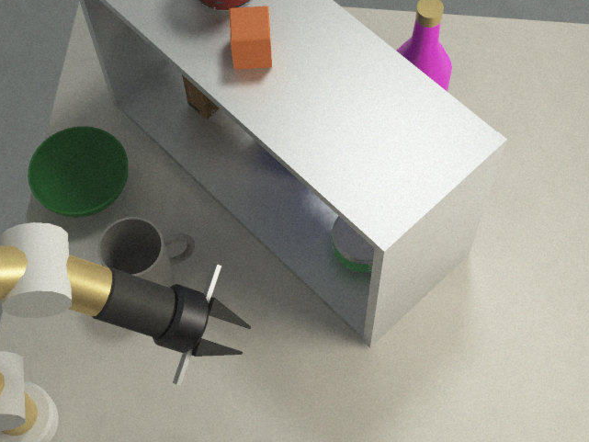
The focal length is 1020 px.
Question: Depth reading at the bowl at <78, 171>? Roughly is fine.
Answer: around 1.4 m

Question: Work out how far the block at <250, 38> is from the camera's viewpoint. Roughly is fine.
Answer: around 1.1 m

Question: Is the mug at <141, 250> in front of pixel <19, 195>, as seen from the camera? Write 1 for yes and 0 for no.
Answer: 1

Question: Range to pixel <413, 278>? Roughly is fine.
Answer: around 1.2 m

